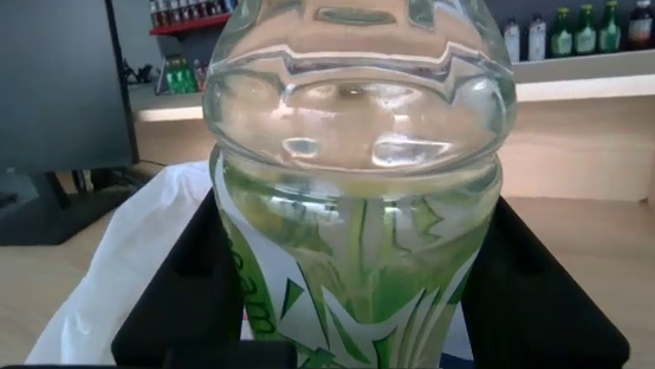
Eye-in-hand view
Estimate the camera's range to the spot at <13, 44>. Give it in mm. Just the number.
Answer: 615
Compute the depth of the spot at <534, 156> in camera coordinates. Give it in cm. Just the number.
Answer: 50.2
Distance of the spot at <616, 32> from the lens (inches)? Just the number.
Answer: 60.4
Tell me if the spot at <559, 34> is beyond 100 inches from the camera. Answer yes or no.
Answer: No.
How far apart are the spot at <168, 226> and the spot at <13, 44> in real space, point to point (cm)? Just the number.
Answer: 44.3
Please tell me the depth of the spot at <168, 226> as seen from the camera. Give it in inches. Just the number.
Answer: 19.1
